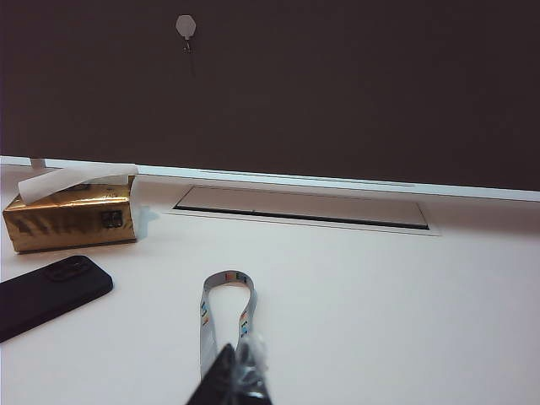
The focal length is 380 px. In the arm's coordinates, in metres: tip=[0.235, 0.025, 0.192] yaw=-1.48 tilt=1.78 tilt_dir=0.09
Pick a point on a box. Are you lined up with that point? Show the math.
Box: at (83, 214)
Going straight down, the gripper lands: below the image
Error right in the image: about -0.218 m
Error up in the image: about 0.331 m
Image right, in the arm's axes = (cos(yaw), sin(yaw)) = (cos(-1.48), sin(-1.48)) = (0.091, -0.996)
Image up, in the arm's axes = (-sin(yaw), cos(yaw)) = (0.996, 0.091)
Move = error right * image right + error up * image up = -0.218 * (0.091, -0.996) + 0.331 * (0.996, 0.091) = (0.310, 0.247) m
Goal = tip + move = (0.235, 0.025) + (0.310, 0.247) = (0.545, 0.272) m
Distance to move = sqrt(0.310^2 + 0.247^2) = 0.396 m
Lined up (within 0.02 m)? 0.396 >= 0.02, so no
